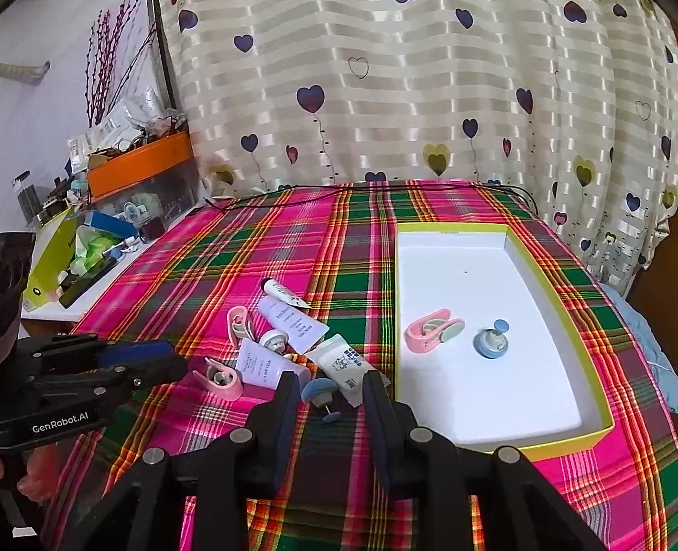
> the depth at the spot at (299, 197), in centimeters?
60.3 cm.
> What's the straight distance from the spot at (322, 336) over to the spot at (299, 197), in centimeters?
41.3 cm.
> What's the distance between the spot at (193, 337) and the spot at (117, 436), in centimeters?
13.5 cm.
